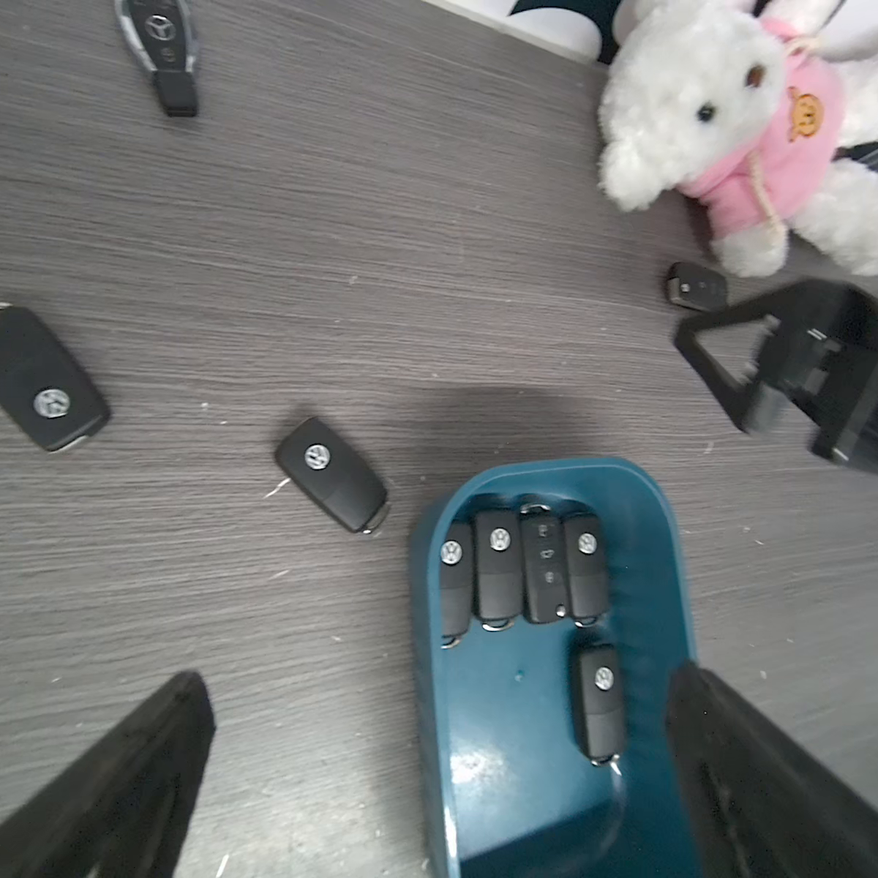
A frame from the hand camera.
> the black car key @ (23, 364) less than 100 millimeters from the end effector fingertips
no
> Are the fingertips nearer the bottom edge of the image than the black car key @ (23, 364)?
yes
